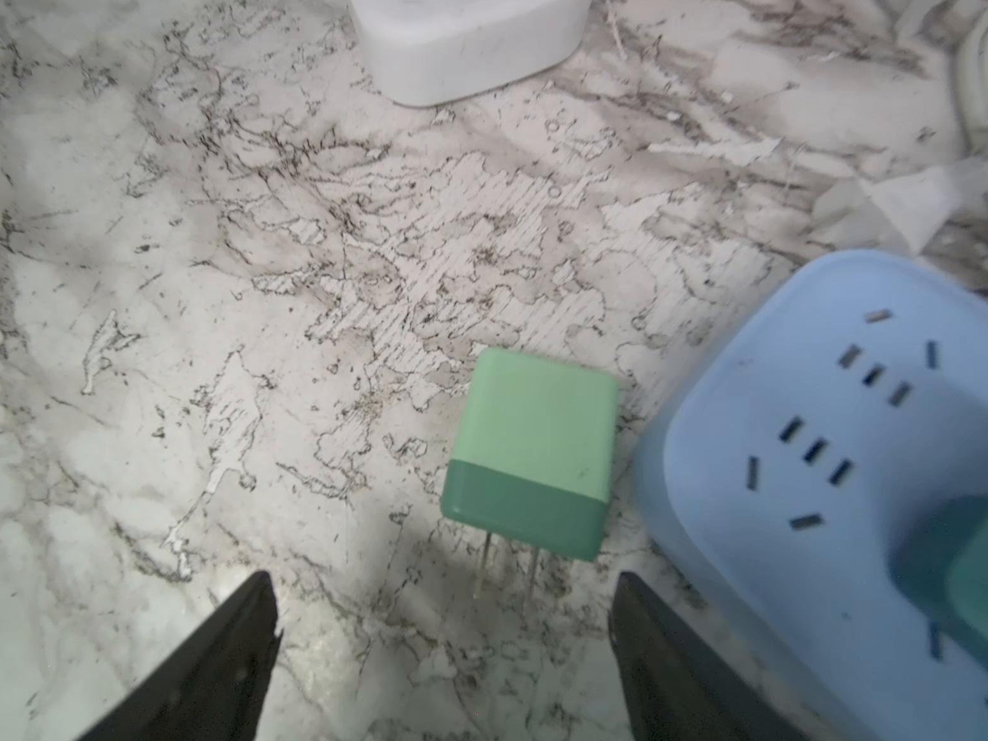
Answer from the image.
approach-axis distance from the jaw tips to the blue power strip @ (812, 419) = 2.5 cm.
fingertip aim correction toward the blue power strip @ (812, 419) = Right 8.8 cm, then up 2.9 cm.
